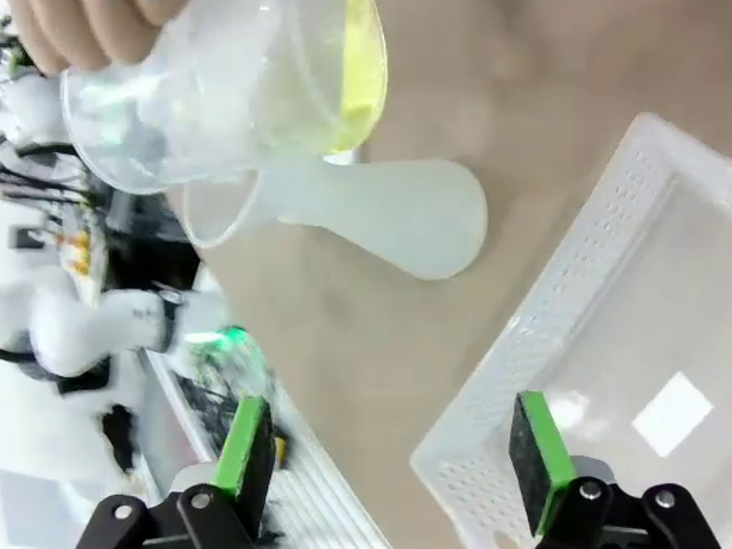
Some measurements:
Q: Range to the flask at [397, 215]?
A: 35.9 cm
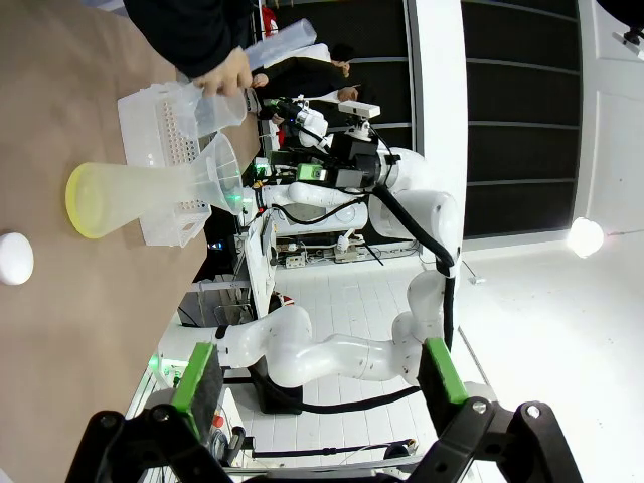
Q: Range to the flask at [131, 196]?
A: 39.5 cm
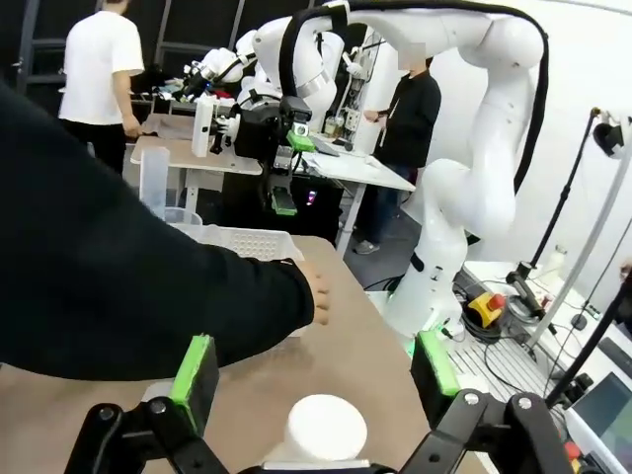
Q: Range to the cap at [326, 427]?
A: 20.4 cm
